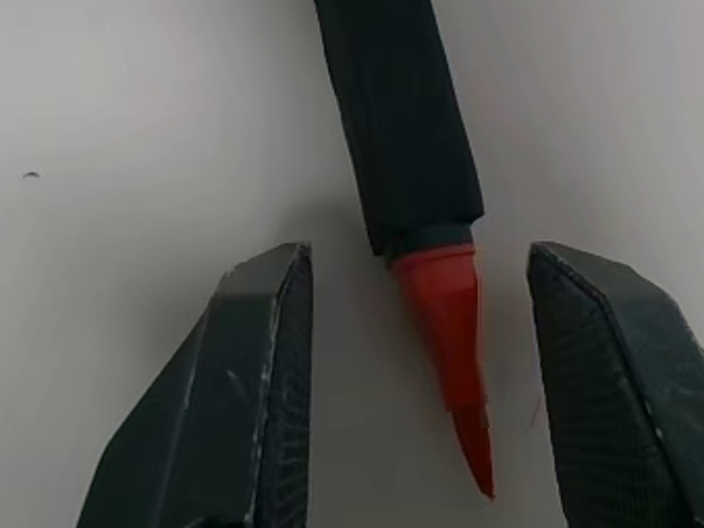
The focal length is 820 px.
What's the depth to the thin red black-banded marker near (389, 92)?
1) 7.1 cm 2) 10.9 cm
2
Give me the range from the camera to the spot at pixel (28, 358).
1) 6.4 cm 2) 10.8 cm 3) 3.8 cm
2
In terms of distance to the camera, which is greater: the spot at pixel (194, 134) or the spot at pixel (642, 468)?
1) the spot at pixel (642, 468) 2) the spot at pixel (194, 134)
2
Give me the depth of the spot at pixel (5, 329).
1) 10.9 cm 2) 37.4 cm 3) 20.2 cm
1
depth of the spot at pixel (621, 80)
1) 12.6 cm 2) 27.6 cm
1
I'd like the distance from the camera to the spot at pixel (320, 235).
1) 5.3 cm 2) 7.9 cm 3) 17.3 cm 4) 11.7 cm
4
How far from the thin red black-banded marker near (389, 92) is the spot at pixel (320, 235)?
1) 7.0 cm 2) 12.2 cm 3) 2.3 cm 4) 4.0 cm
3
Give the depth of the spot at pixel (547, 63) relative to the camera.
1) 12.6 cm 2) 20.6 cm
1
